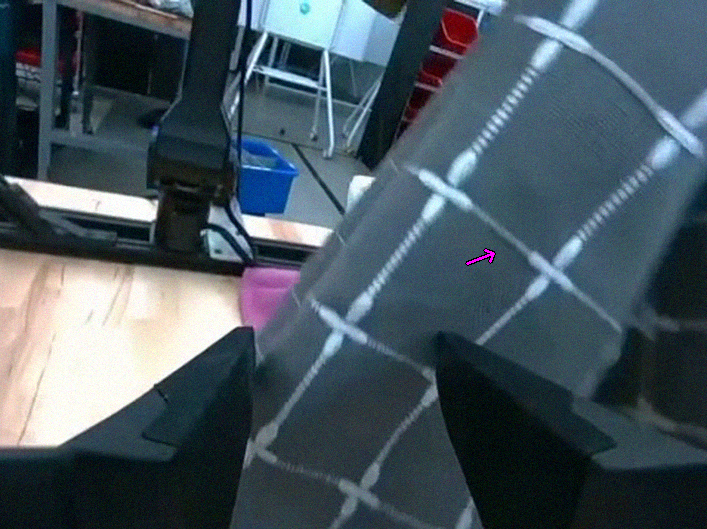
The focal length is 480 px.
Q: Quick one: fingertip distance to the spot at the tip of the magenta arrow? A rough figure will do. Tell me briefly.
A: I estimate 4cm.
